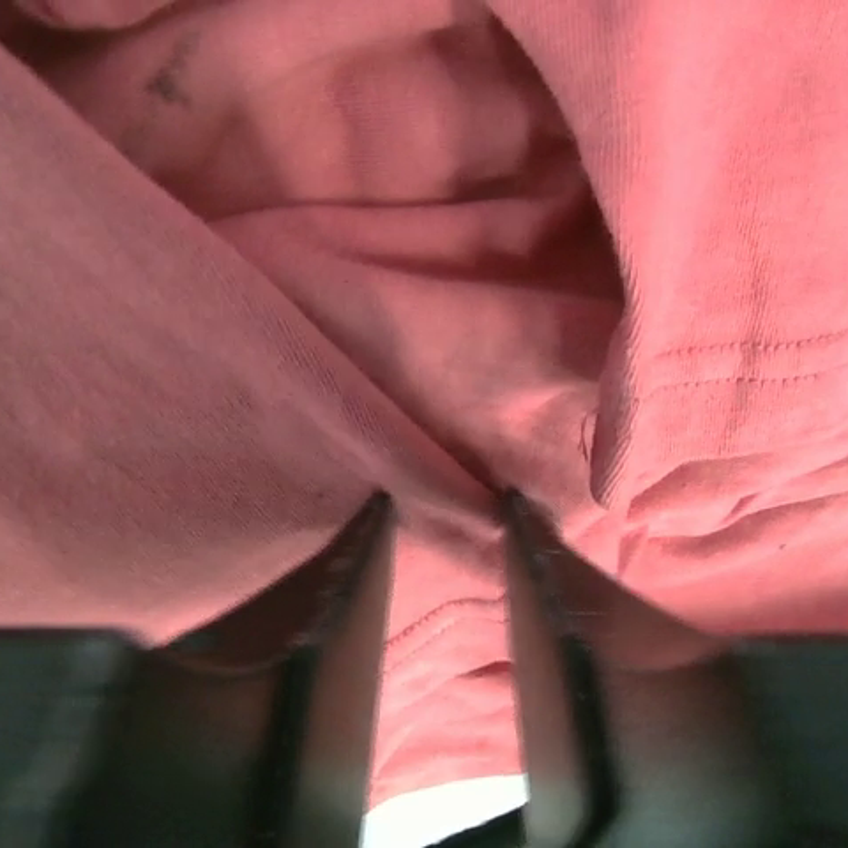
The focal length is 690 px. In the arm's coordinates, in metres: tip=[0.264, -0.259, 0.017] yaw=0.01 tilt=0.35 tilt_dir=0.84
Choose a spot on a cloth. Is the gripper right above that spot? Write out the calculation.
Cloth: pixel (237, 265)
Spot straight below the gripper: (444, 511)
Offset right in the image ≈ -0.032 m
Offset up in the image ≈ 0.062 m
Image right, in the arm's axes = (cos(yaw), sin(yaw)) = (cos(0.01), sin(0.01)) = (1.000, 0.010)
Image up, in the arm's axes = (-sin(yaw), cos(yaw)) = (-0.010, 1.000)
Move = offset right × image right + offset up × image up = -0.032 × (1.000, 0.010) + 0.062 × (-0.010, 1.000) = (-0.033, 0.062) m
New position = tip + move = (0.264, -0.259) + (-0.033, 0.062) = (0.231, -0.197) m
Length of the move = √((-0.033)² + 0.062²) = 0.070 m
Lined up (within 0.02 m)? 0.070 ≥ 0.02, so no
